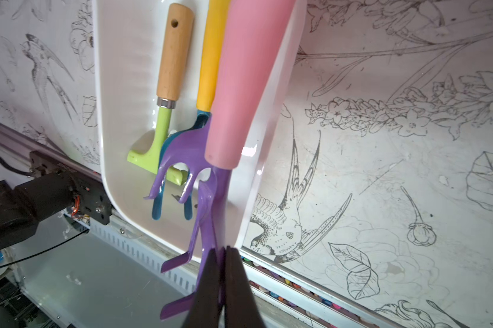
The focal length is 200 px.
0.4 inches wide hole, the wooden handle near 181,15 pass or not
no
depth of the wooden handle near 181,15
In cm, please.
It's about 18.0 centimeters away.
